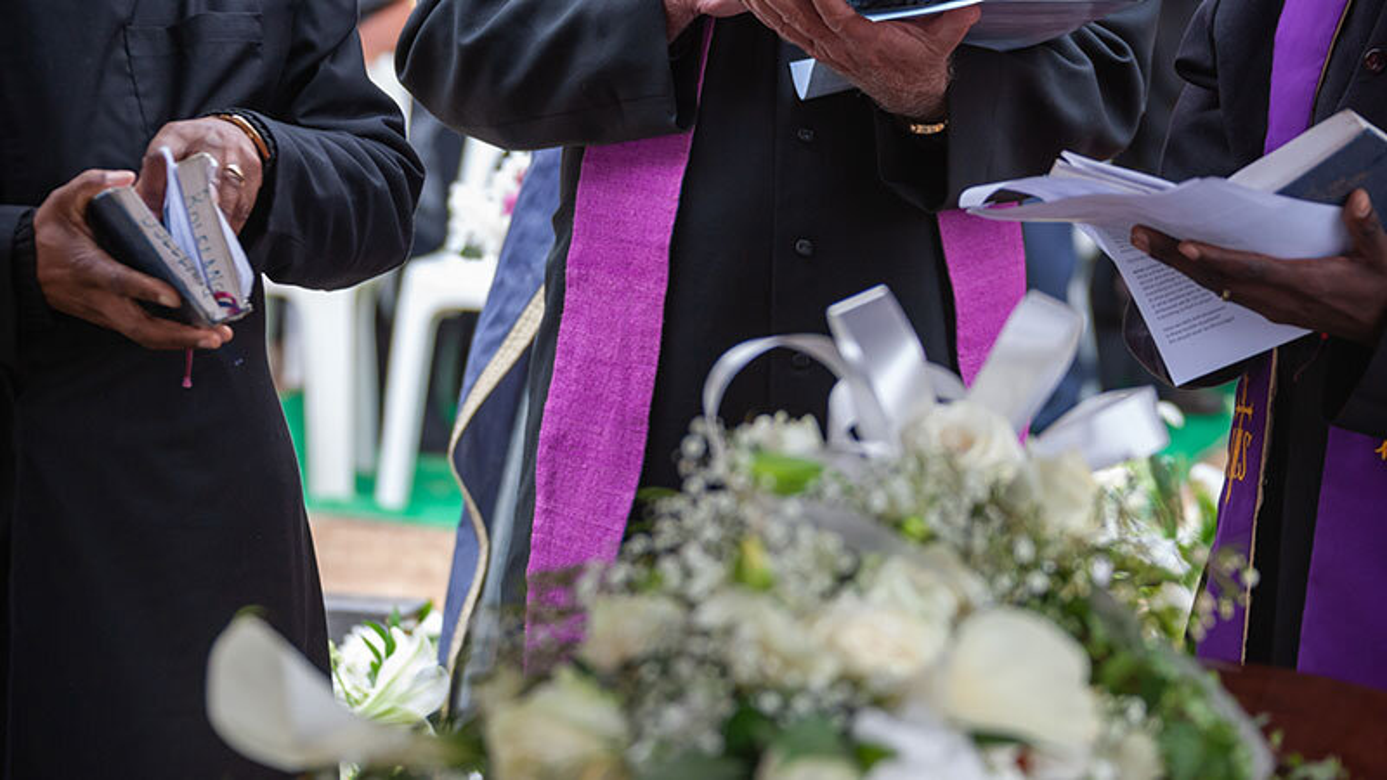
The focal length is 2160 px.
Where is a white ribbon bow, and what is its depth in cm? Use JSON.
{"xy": [923, 383], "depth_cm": 149.6}
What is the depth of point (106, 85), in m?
2.098
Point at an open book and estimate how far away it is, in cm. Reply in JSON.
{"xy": [179, 241], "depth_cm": 196.6}
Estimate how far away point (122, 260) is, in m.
2.002
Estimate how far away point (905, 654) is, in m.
1.314
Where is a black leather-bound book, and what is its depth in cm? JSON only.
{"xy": [151, 252], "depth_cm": 195.4}
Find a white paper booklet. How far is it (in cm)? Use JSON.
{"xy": [1179, 215], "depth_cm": 183.8}
